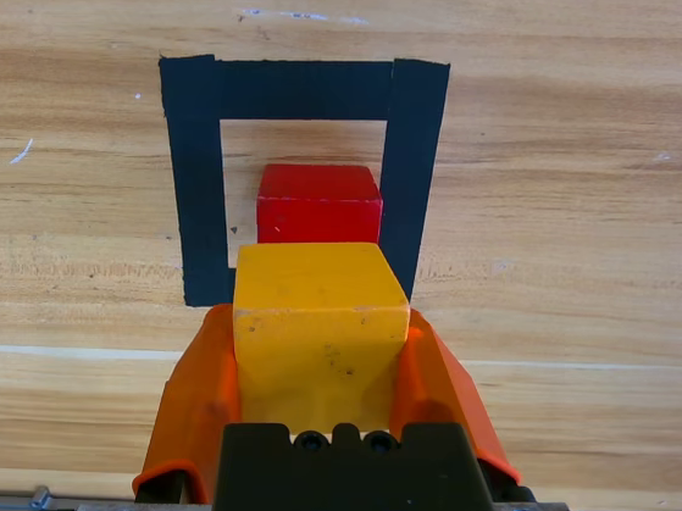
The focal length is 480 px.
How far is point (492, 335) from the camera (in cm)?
22.3
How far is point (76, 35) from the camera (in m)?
0.17
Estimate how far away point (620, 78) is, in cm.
16.6
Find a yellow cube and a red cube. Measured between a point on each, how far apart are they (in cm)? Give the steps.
Yellow cube: pixel (317, 294), depth ≈ 11.7 cm
Red cube: pixel (320, 204), depth ≈ 15.2 cm
Gap across the image ≈ 2.9 cm
Depth gap = 15.2 - 11.7 = 3.5 cm
Total distance = √(gap across the image² + depth gap²) = √(2.9² + 3.5²) = 4.5 cm
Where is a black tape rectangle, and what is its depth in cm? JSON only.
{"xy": [195, 172], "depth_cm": 18.8}
